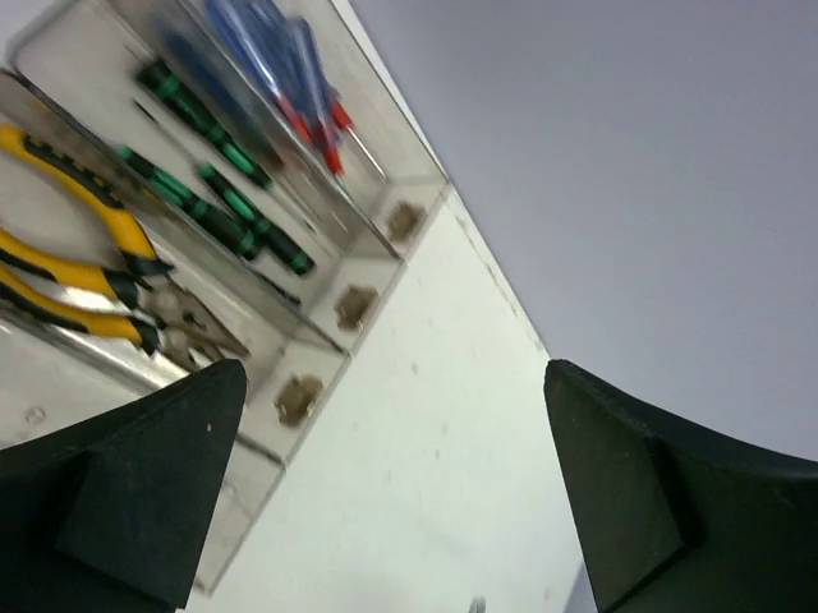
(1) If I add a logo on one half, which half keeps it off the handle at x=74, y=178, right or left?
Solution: Right.
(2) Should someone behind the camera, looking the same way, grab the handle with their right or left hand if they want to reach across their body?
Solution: Right.
